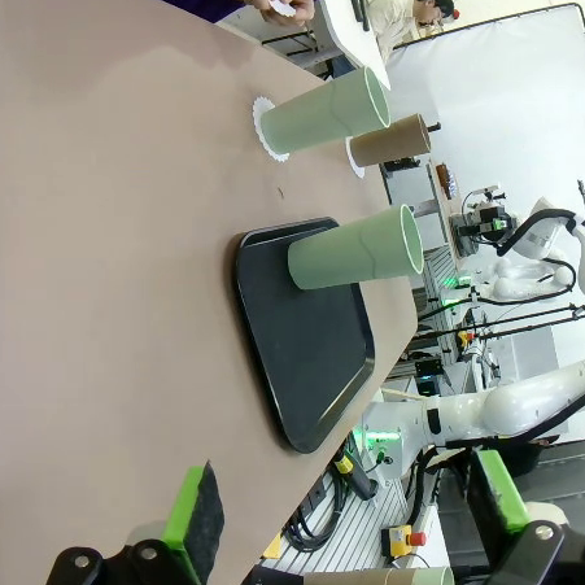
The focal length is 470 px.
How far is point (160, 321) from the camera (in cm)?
36.9
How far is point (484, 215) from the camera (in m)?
1.142
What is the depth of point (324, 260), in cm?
56.7
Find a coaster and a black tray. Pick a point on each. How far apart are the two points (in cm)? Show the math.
Coaster: pixel (257, 125), depth ≈ 58.3 cm
Black tray: pixel (306, 334), depth ≈ 60.4 cm
Offset across the image ≈ 28.3 cm
Depth offset = 60.4 - 58.3 = 2.1 cm
Distance = √(offset across the image² + depth offset²) = √(28.3² + 2.1²) = 28.4 cm
